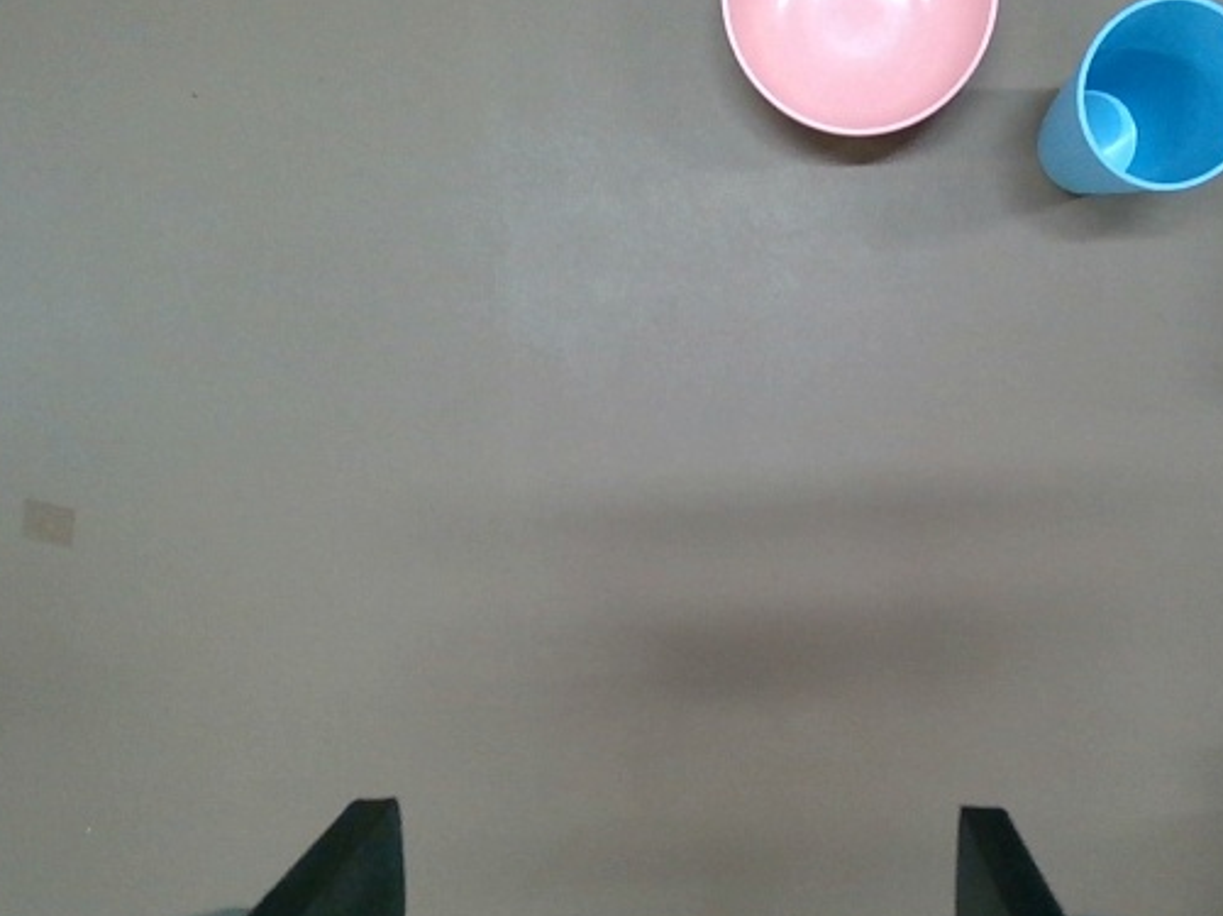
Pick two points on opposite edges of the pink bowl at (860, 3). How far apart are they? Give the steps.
Real size ≈ 13.5 cm
Edge pixels: (723, 14), (997, 14)
Apparent size = 997 - 723 = 274 px
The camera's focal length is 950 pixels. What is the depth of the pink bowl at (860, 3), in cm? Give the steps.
Distance from the camera = focal length · real size / apparent size = 950 · 13.5 / 274 = 46.8 cm
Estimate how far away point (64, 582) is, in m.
0.55
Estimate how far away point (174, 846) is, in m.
0.58
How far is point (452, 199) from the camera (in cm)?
52.2
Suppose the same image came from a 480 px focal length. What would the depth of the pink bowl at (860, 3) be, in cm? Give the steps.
Distance from the camera = focal length · real size / apparent size = 480 · 13.5 / 274 = 23.6 cm
